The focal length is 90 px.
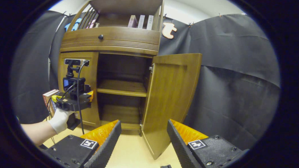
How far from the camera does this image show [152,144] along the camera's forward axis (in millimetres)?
356

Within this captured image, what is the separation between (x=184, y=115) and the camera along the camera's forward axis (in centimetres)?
19.0

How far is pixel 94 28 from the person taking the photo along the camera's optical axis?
30.7 centimetres

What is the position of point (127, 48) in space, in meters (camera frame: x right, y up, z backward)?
(-0.099, 0.188, -0.377)

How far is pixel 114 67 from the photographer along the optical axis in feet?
2.384

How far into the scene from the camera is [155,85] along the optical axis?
389 millimetres

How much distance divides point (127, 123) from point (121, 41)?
58.0cm

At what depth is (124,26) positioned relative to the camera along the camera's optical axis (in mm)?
666

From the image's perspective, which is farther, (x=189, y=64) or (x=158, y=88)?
(x=158, y=88)

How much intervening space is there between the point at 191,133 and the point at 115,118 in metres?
0.621

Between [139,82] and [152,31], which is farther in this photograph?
[139,82]

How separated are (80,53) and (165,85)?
0.443 metres

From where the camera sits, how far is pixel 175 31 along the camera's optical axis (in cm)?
95.1

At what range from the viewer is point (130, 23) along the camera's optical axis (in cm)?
53.1

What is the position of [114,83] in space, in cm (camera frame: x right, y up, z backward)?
(-24.5, 0.6, -59.4)

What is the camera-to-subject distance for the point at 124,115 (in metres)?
0.657

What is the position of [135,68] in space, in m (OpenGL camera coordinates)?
(-0.127, 0.162, -0.775)

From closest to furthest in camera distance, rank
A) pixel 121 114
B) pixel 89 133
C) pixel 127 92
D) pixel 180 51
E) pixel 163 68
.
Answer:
pixel 89 133 < pixel 163 68 < pixel 127 92 < pixel 121 114 < pixel 180 51

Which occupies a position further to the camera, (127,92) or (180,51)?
(180,51)

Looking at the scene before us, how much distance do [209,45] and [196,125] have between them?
3.111 feet

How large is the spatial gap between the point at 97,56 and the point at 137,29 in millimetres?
241

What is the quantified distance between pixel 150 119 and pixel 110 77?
54.6 centimetres

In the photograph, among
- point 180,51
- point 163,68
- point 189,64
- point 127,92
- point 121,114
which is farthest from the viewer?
point 180,51
